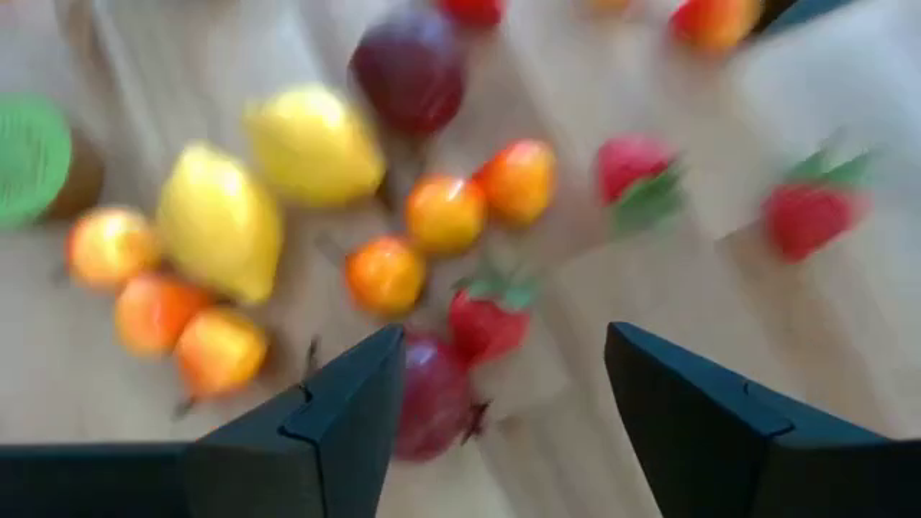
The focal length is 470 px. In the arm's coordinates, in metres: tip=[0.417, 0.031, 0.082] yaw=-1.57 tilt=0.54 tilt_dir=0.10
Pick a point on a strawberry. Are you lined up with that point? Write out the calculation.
Strawberry: pixel (816, 203)
Going straight down, the gripper lands at: (508, 340)
Offset right in the picture ≈ 0.122 m
Offset up in the picture ≈ 0.054 m
Picture right, in the arm's axes = (cos(yaw), sin(yaw)) = (cos(-1.57), sin(-1.57)) = (0.001, -1.000)
Picture up, in the arm's axes = (-sin(yaw), cos(yaw)) = (1.000, 0.001)
Move = offset right × picture right + offset up × picture up = 0.122 × (0.001, -1.000) + 0.054 × (1.000, 0.001) = (0.054, -0.122) m
Goal = tip + move = (0.417, 0.031) + (0.054, -0.122) = (0.471, -0.091) m
Distance to move = √(0.054² + (-0.122)²) = 0.133 m
Lined up (within 0.02 m)? 0.133 ≥ 0.02, so no
